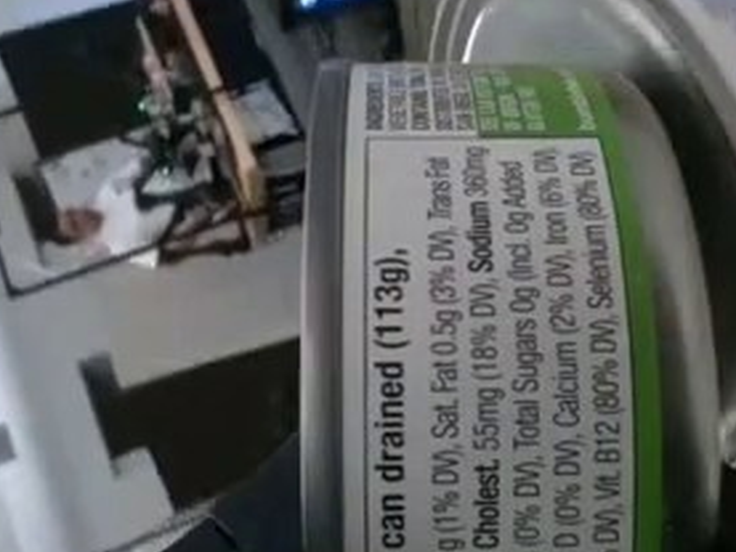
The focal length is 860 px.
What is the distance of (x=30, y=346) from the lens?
3.591 m

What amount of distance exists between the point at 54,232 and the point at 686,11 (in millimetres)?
3659

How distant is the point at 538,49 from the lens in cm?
11.4

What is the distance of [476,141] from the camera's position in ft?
0.260

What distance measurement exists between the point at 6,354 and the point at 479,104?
3.819 metres

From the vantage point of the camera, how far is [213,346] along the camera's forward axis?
3.697 meters

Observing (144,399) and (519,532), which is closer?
(519,532)

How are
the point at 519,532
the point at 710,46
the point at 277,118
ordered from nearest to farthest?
the point at 519,532 → the point at 710,46 → the point at 277,118

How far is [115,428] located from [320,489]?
12.233 feet

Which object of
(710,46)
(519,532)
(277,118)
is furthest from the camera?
(277,118)

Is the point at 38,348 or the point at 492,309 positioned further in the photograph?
the point at 38,348

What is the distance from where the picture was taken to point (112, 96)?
3.499 m

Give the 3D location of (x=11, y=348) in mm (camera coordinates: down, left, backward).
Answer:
(303, 1469, -3581)

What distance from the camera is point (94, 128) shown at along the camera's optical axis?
3481mm

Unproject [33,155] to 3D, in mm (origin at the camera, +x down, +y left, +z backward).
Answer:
(-490, 1360, -3548)

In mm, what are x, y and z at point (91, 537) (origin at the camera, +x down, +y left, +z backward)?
(1081, 1140, -3543)

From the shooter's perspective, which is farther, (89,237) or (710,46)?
(89,237)

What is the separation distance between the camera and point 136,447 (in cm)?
358.7

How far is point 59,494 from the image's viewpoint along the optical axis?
11.647 feet

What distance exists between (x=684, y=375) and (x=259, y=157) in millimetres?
3253

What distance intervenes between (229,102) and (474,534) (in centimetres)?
317.3

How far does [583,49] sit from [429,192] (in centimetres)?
4.4

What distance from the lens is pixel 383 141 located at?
7.9 cm
